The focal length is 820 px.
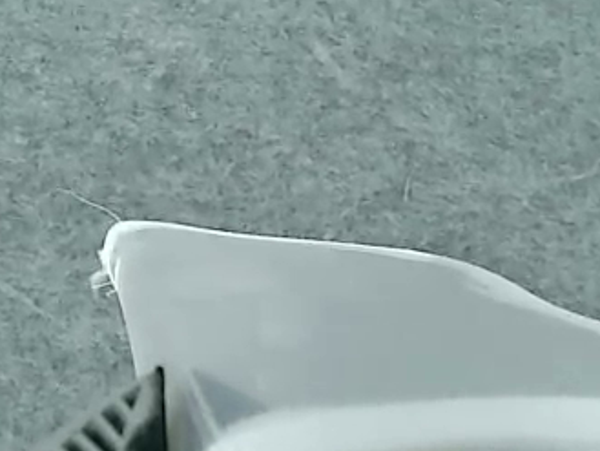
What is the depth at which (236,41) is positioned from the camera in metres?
0.447

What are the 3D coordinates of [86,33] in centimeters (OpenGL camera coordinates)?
(-11.1, 9.9, -43.4)

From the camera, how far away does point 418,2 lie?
48.6 cm

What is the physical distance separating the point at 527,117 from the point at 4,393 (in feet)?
0.965

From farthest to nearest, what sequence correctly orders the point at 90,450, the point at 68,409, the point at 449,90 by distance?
the point at 449,90 → the point at 68,409 → the point at 90,450

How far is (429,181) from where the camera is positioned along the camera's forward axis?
1.336ft

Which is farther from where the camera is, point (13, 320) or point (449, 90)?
point (449, 90)

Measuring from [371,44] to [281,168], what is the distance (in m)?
0.104

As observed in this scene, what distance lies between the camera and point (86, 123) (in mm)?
399

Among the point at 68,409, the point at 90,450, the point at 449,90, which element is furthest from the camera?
the point at 449,90

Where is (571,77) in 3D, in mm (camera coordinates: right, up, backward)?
(147, 79, -466)

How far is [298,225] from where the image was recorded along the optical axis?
0.380 m

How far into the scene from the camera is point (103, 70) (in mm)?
421

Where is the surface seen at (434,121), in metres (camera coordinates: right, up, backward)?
(0.069, 0.053, -0.433)

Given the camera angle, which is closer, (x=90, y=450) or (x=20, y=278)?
(x=90, y=450)

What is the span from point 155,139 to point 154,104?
0.073ft

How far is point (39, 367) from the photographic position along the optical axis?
320 mm

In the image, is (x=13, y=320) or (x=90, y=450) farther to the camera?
(x=13, y=320)

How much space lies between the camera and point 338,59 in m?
0.450

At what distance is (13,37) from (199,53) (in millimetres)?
94

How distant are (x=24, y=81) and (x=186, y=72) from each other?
8.0 centimetres

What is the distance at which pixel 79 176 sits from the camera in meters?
0.380
